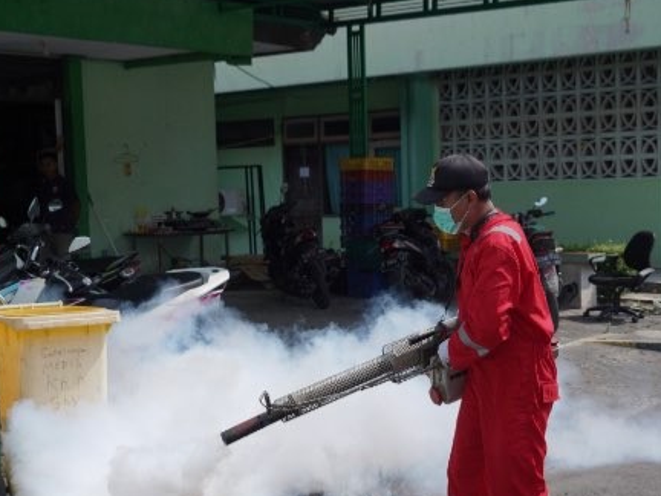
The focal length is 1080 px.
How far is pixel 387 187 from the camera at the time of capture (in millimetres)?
14302

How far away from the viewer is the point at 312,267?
13.0m

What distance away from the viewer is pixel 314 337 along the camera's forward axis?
9.47 m

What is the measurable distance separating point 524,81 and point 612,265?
15.4ft

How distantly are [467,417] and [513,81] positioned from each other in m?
13.7

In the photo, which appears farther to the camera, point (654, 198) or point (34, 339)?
point (654, 198)

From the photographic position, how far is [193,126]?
45.0 ft

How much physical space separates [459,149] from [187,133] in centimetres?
638

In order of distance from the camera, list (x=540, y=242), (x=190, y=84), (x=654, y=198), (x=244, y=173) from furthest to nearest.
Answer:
1. (x=244, y=173)
2. (x=654, y=198)
3. (x=190, y=84)
4. (x=540, y=242)

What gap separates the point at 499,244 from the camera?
437 centimetres

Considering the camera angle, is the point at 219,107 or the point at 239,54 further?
the point at 219,107

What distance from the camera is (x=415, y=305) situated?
1286 centimetres

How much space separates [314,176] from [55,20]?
1078cm

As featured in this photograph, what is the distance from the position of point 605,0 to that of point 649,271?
4.56 meters

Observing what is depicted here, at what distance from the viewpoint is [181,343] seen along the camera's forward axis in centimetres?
769

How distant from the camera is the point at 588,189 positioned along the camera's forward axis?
55.4 feet

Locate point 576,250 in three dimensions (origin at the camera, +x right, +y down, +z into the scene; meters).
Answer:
(3.27, 0.03, 14.34)

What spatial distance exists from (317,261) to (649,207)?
6008 millimetres

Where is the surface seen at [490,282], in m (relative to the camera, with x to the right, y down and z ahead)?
(0.64, 0.14, 4.28)

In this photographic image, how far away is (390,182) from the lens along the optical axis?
14.4m

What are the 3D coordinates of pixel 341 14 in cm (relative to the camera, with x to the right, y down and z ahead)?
(16, -312, 1461)

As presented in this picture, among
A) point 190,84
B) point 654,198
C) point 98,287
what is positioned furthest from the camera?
point 654,198
